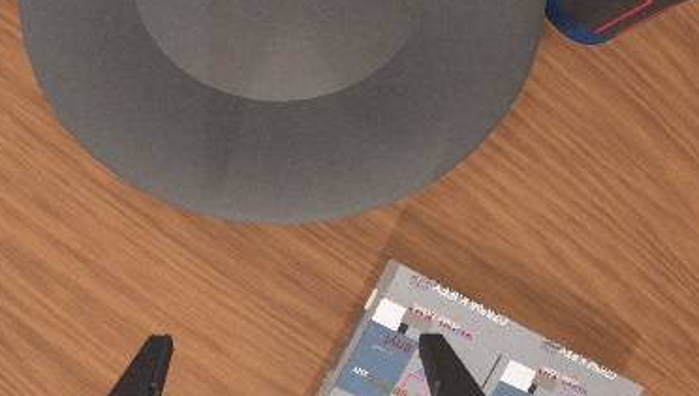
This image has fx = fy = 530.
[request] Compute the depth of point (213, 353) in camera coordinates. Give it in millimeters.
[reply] ~189 millimeters.
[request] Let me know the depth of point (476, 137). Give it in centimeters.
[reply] ~18.2 centimeters.
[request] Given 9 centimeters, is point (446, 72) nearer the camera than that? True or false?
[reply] False.
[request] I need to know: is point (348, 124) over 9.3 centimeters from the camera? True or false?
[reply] True.
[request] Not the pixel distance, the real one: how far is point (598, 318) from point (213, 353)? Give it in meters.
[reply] ~0.160 meters.
